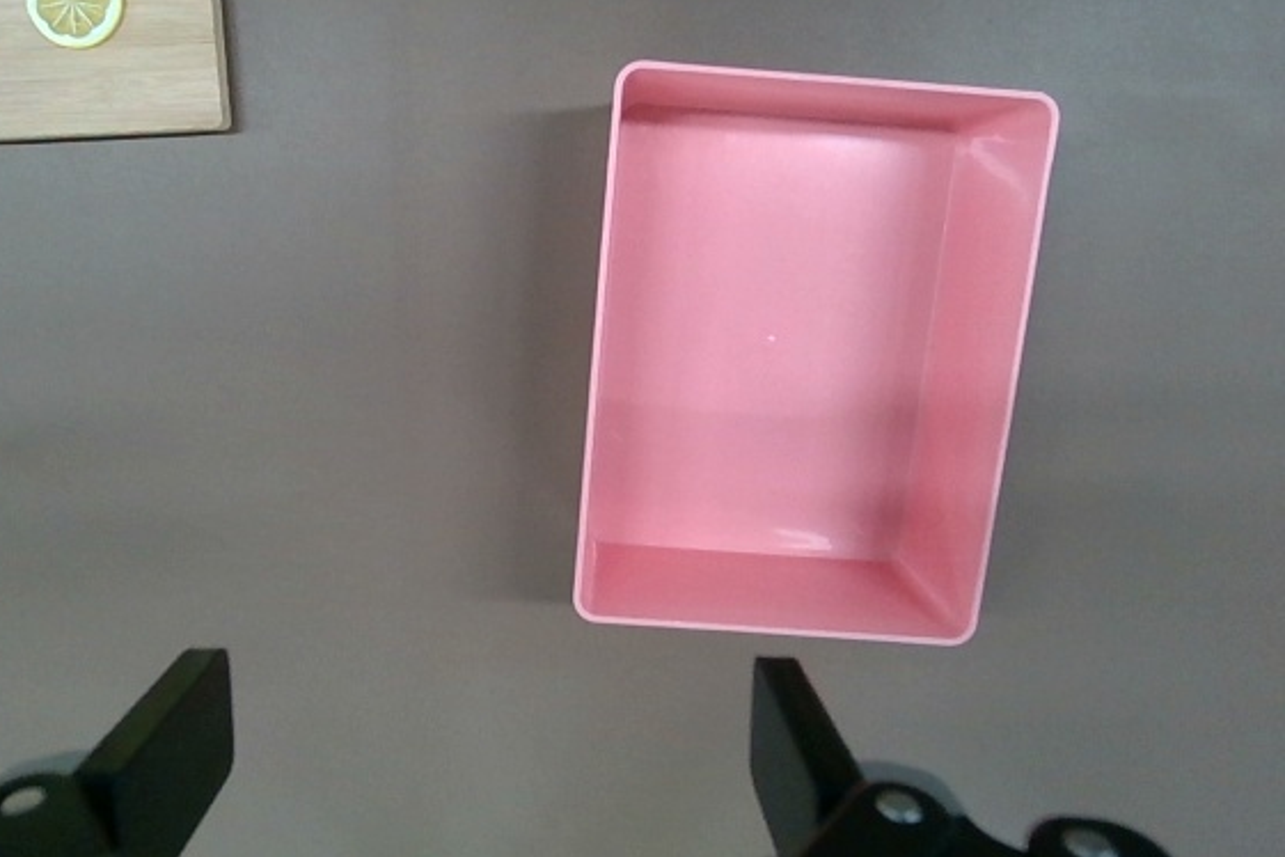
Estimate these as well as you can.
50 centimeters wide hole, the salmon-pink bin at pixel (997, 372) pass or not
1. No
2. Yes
2
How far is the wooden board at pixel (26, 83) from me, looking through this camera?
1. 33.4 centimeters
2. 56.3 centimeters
2
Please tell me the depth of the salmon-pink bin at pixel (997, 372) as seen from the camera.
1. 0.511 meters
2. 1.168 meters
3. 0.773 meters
1
